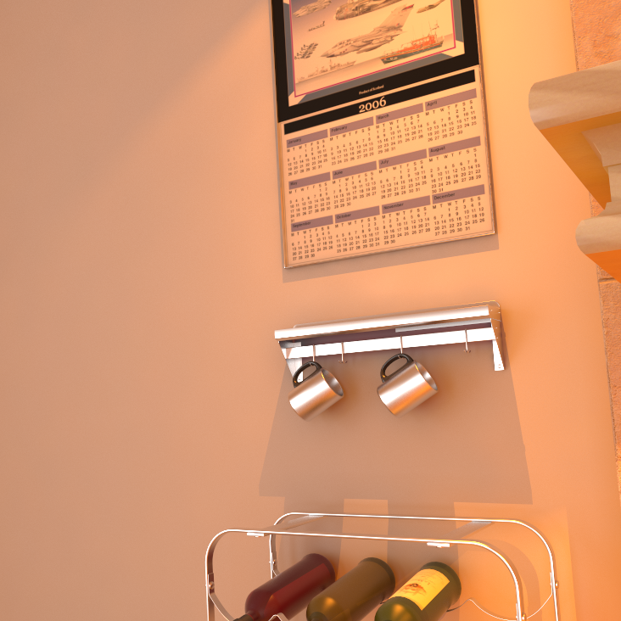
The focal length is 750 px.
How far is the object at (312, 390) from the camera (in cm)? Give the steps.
Edge pixels: (291, 406), (333, 375)
Physical span ~ 9.6 cm
Span in pixels = sqrt((333 - 291)**2 + (406 - 375)**2) = 52 px
Depth = focal length * physical span / span in pixels = 750 * 9.6 / 52 = 138.5 cm
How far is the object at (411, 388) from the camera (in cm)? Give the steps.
Edge pixels: (388, 359), (419, 404)
Physical span ~ 9.4 cm
Span in pixels = sqrt((419 - 388)**2 + (404 - 359)**2) = 55 px
Depth = focal length * physical span / span in pixels = 750 * 9.4 / 55 = 128.2 cm
